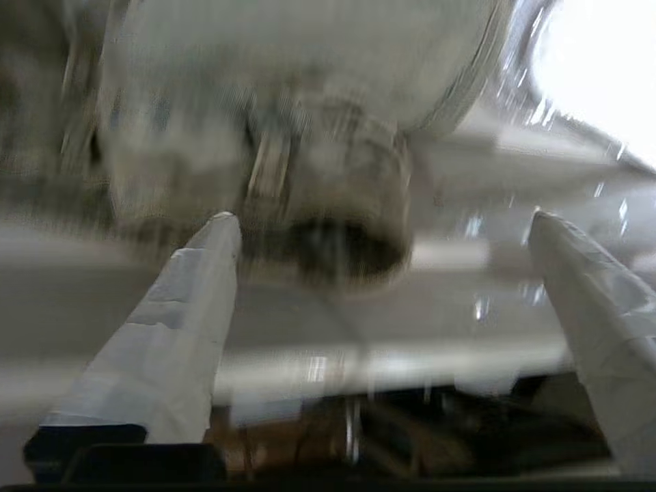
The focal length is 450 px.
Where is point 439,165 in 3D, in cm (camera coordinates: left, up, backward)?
(-8.2, 5.9, -32.6)

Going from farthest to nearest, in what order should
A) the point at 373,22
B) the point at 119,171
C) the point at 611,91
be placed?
the point at 611,91, the point at 373,22, the point at 119,171

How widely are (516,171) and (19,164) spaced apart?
316mm

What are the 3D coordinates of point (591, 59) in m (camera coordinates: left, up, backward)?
(-0.199, 0.141, -0.330)

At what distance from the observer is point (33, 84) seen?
0.205 metres

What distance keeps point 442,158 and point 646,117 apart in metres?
0.197

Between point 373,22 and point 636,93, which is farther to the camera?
point 636,93

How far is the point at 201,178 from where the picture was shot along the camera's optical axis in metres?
0.153

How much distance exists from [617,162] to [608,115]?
54 mm

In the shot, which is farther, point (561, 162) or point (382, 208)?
point (561, 162)

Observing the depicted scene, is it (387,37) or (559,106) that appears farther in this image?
(559,106)

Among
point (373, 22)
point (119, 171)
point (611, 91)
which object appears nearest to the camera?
point (119, 171)

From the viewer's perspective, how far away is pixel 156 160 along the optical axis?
0.148 m

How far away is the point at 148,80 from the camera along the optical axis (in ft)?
0.497

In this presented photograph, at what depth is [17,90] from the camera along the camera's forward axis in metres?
0.200

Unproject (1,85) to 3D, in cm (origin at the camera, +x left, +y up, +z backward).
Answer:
(14.0, 6.9, -19.8)

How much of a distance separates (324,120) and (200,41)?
0.176 ft

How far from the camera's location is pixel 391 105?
10.98 inches

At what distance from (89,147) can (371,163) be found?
4.86 inches

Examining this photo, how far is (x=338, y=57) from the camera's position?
0.733ft

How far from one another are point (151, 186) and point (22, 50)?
12.3 cm

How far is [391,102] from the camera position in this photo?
278 millimetres

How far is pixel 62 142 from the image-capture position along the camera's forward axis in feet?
0.634
